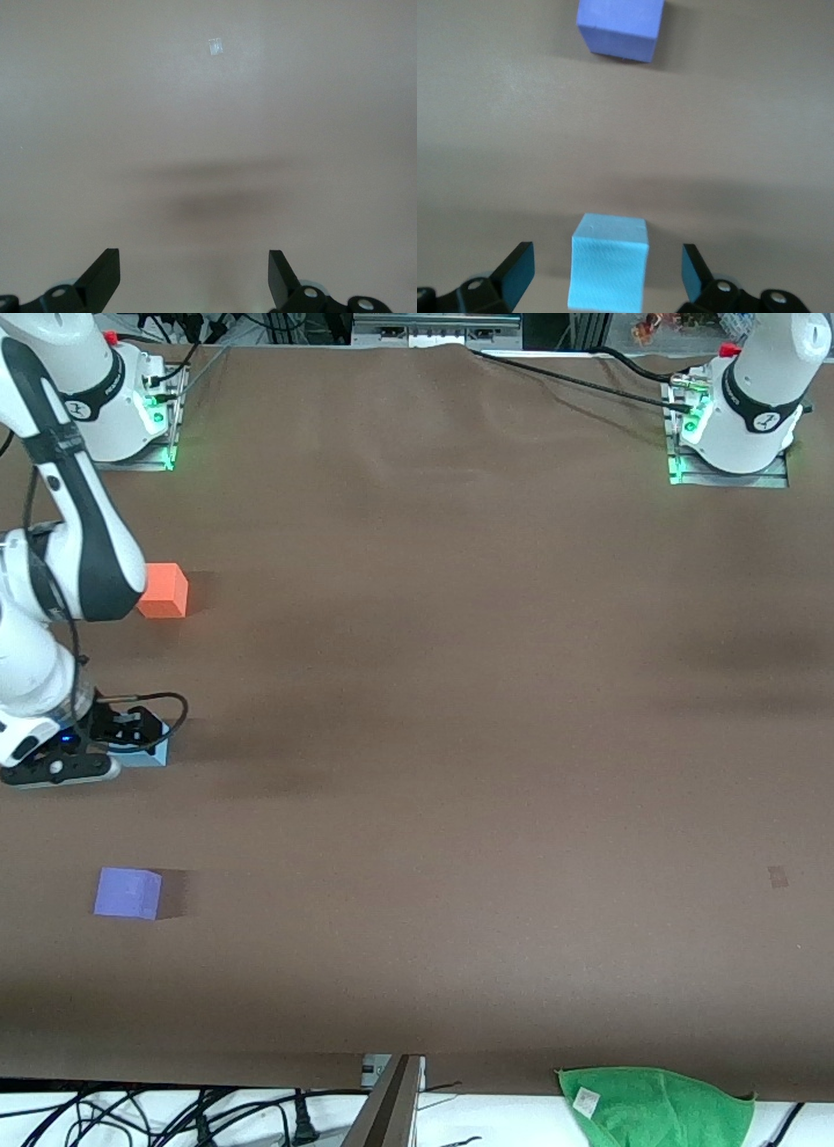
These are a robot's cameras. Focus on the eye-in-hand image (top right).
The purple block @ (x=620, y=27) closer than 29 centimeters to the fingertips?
Yes
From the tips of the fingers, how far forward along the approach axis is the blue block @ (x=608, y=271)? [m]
0.027
